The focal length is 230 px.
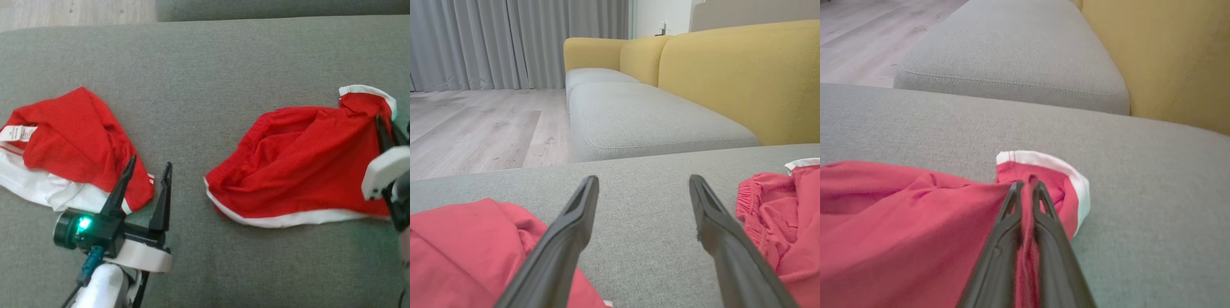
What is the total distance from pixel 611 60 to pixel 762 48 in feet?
6.966

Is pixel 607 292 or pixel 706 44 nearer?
pixel 607 292

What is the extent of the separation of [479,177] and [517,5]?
340.7 centimetres

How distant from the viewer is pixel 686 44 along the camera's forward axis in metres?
1.211

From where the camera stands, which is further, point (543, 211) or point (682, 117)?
point (682, 117)

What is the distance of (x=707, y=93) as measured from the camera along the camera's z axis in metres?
1.015

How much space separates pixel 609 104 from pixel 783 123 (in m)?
0.596

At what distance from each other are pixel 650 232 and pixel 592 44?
269.0cm

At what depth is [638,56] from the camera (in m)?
1.930

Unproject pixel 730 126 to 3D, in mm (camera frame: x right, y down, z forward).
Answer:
(375, -90, 706)

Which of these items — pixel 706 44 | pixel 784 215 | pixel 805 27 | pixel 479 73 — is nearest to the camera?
pixel 784 215

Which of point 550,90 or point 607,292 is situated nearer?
point 607,292

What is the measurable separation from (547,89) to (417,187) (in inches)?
128.31

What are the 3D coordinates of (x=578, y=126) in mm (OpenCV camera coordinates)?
(-122, -92, 805)

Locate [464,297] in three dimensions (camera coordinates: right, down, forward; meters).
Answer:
(-0.097, 0.093, 0.150)

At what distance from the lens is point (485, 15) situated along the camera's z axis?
301.2 centimetres

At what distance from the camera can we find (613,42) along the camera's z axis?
263.9 centimetres

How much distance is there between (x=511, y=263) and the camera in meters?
0.159

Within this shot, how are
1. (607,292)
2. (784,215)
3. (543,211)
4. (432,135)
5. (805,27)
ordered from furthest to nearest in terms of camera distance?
(432,135) → (805,27) → (543,211) → (784,215) → (607,292)

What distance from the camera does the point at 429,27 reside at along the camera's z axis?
9.658 ft

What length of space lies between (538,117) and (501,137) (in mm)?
483

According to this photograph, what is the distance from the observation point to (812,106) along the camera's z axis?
1.946 ft

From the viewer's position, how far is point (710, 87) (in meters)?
0.993
